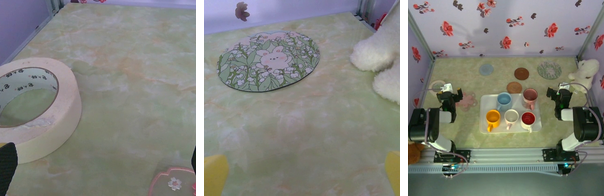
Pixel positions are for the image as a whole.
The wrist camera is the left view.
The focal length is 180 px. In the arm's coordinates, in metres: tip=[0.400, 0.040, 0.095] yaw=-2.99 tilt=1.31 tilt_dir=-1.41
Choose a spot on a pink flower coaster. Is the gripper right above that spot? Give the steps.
Pink flower coaster: pixel (176, 182)
Where the gripper would land: (109, 189)
Offset right in the picture ≈ 0.056 m
Offset up in the picture ≈ 0.004 m
Picture right, in the arm's axes = (cos(yaw), sin(yaw)) = (cos(-2.99), sin(-2.99)) = (-0.989, -0.151)
Picture up, in the arm's axes = (-sin(yaw), cos(yaw)) = (0.151, -0.989)
Move = offset right × picture right + offset up × picture up = 0.056 × (-0.989, -0.151) + 0.004 × (0.151, -0.989) = (-0.055, -0.012) m
Target = tip + move = (0.400, 0.040) + (-0.055, -0.012) = (0.345, 0.028) m
Distance to move = √((-0.055)² + (-0.012)²) = 0.056 m
Lined up (within 0.02 m)? 0.056 ≥ 0.02, so no
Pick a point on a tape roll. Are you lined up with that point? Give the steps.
Tape roll: pixel (69, 98)
Where the gripper would land: (109, 189)
Offset right in the picture ≈ -0.036 m
Offset up in the picture ≈ 0.068 m
Picture right, in the arm's axes = (cos(yaw), sin(yaw)) = (cos(-2.99), sin(-2.99)) = (-0.989, -0.151)
Picture up, in the arm's axes = (-sin(yaw), cos(yaw)) = (0.151, -0.989)
Move = offset right × picture right + offset up × picture up = -0.036 × (-0.989, -0.151) + 0.068 × (0.151, -0.989) = (0.046, -0.062) m
Target = tip + move = (0.400, 0.040) + (0.046, -0.062) = (0.446, -0.022) m
Distance to move = √(0.046² + (-0.062)²) = 0.077 m
Lined up (within 0.02 m)? 0.077 ≥ 0.02, so no
